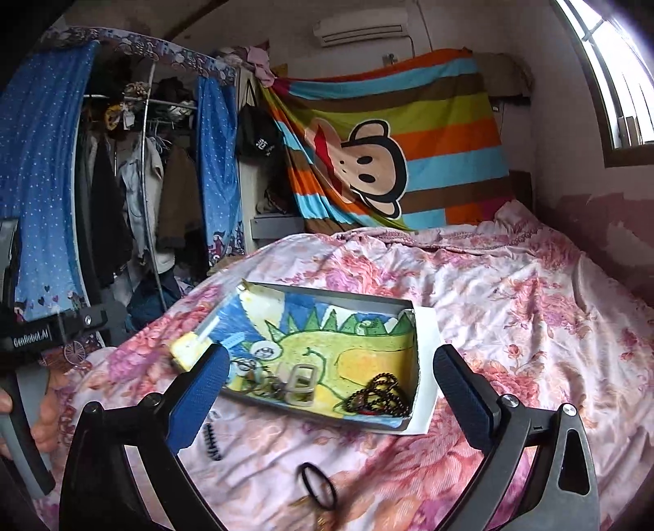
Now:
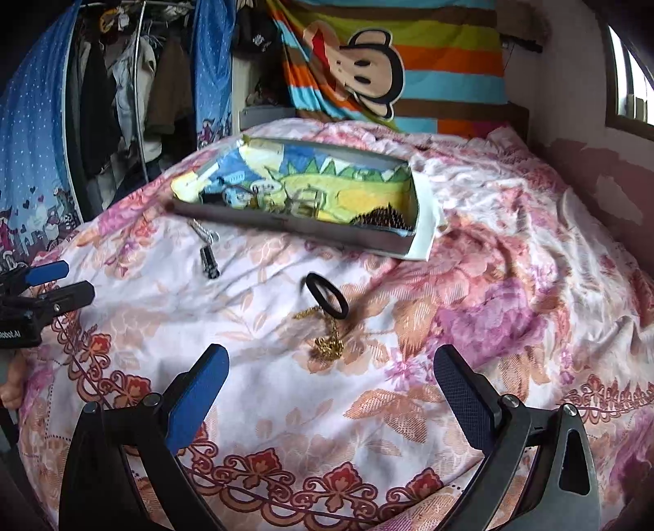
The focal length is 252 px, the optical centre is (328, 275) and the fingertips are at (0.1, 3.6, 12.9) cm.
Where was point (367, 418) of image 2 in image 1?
out of view
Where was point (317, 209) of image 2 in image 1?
[314, 389]
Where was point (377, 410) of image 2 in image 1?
out of view
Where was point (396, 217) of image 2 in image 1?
[395, 391]
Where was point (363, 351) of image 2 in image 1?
out of view
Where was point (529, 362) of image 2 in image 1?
out of view
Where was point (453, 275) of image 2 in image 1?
[444, 464]
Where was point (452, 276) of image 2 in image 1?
[443, 465]
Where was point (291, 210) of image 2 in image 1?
[286, 394]
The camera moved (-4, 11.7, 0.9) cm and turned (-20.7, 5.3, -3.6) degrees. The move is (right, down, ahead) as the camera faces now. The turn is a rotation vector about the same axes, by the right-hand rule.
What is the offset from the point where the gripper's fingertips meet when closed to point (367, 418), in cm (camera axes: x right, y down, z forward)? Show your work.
Match in image 1: out of view, so can't triangulate
Depth by eye ≈ 14.4 cm
Right of the camera ≈ 2.5 cm
Down from the camera ≈ 9.3 cm
From the fingertips = (right, down, depth) - fingertips = (2.5, 9.3, 14.4) - (0.1, 3.6, 12.9) = (2.4, 5.7, 1.5) cm
Would the fingertips close on that exact spot? no
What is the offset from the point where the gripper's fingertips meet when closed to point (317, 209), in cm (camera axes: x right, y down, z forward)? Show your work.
Match in image 1: (314, 389)
Lens distortion: too large to triangulate
Depth by eye ≈ 31.7 cm
Right of the camera ≈ -1.5 cm
Down from the camera ≈ -8.6 cm
From the fingertips = (right, down, depth) - fingertips = (-1.5, -8.6, 31.7) - (0.1, 3.6, 12.9) = (-1.6, -12.2, 18.8) cm
Would the fingertips close on that exact spot? no
